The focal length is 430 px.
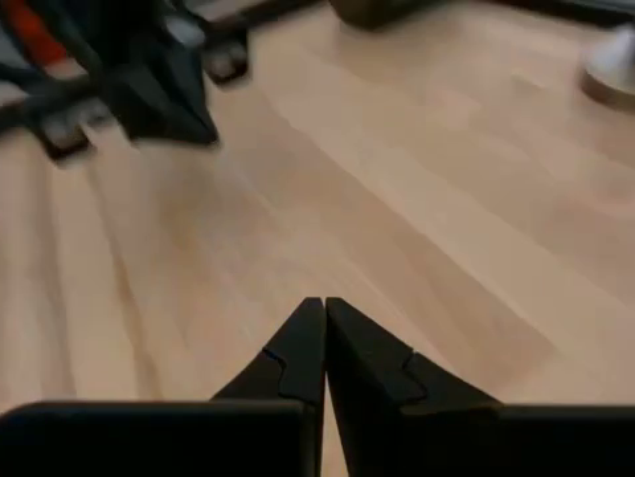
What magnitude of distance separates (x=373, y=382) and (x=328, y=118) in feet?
1.227

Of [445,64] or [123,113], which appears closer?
[123,113]

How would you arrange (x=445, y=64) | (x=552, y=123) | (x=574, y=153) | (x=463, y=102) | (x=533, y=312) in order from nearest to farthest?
(x=533, y=312) < (x=574, y=153) < (x=552, y=123) < (x=463, y=102) < (x=445, y=64)

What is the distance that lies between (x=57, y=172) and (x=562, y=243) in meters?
0.459

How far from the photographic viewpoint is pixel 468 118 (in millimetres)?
374

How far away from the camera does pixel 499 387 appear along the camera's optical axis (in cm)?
21.2

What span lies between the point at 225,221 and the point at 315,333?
0.261m

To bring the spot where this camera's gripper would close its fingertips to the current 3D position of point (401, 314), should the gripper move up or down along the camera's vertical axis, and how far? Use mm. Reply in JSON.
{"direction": "down", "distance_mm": 24}

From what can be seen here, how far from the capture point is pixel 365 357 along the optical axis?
7.2cm

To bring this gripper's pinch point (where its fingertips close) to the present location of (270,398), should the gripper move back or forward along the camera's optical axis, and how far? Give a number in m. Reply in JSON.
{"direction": "back", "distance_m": 0.052}

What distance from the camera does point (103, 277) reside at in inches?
12.11

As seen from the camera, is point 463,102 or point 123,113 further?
point 463,102

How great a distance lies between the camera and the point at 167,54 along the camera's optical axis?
0.296m

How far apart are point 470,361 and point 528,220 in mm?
111

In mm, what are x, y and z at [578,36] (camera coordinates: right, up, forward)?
(254, 197, 438)

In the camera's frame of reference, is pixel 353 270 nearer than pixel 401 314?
No

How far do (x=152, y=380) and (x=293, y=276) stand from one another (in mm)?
107

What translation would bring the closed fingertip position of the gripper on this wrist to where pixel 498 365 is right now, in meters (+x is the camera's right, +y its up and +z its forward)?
(0.089, -0.044, 0.111)

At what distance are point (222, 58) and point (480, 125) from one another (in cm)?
22.1

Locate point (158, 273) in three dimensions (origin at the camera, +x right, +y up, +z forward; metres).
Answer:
(-0.117, -0.026, 0.302)

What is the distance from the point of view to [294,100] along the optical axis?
1.478 ft

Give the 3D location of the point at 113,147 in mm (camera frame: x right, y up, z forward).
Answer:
(-225, 100, 450)

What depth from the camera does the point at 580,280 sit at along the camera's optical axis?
248 millimetres

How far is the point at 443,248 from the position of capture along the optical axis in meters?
0.278

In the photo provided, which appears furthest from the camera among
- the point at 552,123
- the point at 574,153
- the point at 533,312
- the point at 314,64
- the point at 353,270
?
the point at 314,64

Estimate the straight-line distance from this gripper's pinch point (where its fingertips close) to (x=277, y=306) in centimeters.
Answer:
16.0

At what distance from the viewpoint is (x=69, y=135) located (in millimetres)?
292
